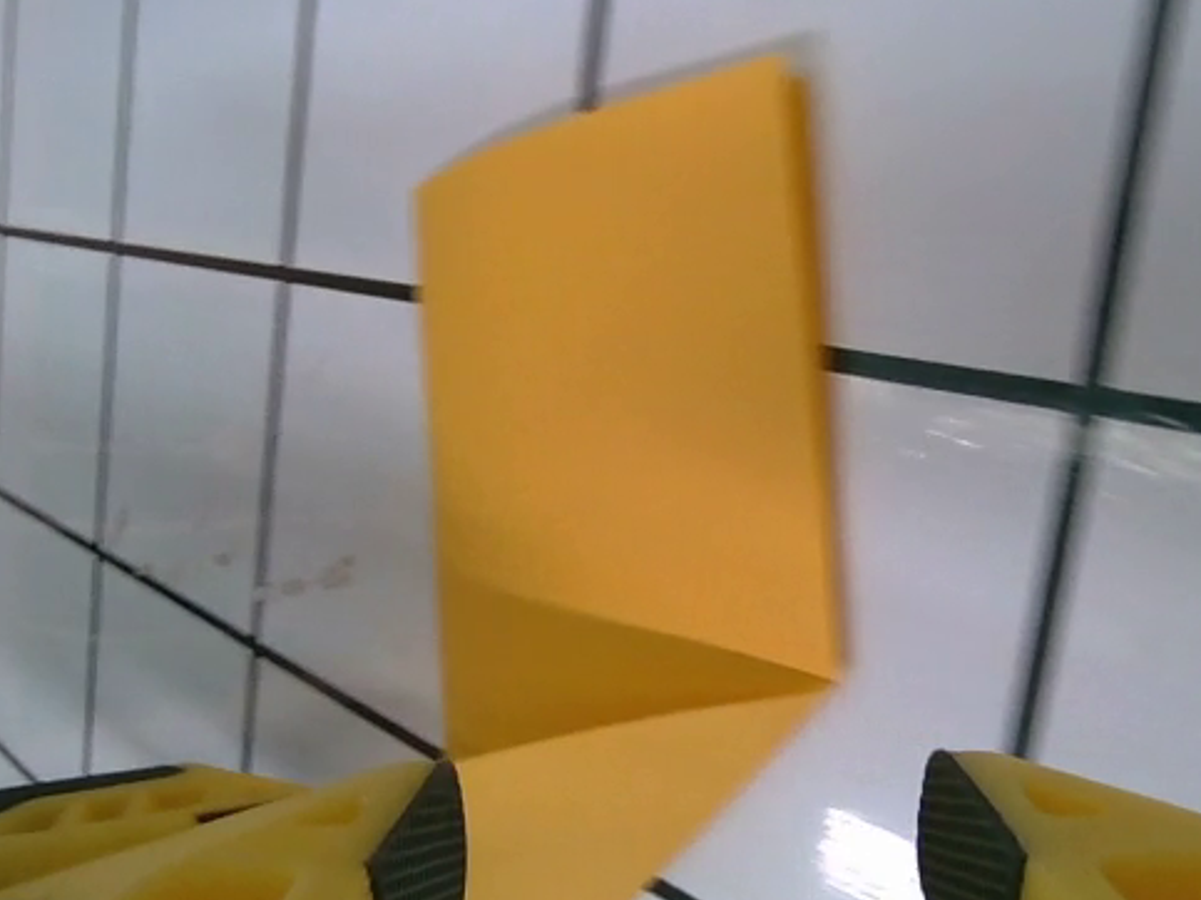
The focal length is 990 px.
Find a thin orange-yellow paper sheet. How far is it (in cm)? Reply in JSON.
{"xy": [625, 292], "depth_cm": 18.1}
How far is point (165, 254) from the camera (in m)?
0.291
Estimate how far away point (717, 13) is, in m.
0.167
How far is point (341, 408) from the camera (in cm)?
23.7
